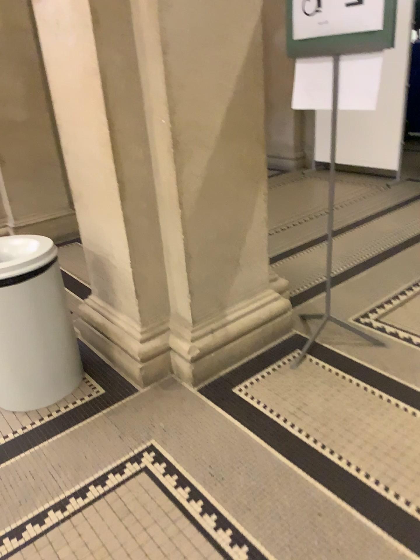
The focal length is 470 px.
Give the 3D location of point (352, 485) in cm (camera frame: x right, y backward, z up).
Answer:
(51, -168, -75)

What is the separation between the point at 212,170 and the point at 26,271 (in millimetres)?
914

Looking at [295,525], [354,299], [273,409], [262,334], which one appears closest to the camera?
[295,525]

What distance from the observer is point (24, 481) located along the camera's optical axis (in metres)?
1.81

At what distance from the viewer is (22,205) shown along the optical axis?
4.18 metres

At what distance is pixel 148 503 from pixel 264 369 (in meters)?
0.92

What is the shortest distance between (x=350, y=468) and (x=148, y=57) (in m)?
1.77

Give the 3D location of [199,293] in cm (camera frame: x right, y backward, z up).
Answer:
(-6, -222, -7)

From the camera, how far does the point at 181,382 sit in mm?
2299

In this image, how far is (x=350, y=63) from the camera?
1.94m

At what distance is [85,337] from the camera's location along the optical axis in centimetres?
269

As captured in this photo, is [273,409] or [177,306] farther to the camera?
[177,306]

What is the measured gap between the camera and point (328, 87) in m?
2.06

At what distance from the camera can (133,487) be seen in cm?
175

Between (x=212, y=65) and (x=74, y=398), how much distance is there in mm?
1652

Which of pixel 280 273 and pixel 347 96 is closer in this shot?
pixel 347 96

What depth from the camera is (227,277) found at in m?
2.32

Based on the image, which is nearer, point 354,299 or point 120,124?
point 120,124

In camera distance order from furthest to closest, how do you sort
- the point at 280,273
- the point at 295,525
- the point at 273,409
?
the point at 280,273 > the point at 273,409 > the point at 295,525

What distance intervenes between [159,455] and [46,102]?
11.1 feet

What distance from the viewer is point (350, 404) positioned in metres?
2.08

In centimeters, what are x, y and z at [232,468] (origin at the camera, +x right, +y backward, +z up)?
(8, -180, -73)

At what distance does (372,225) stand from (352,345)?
2.02 m
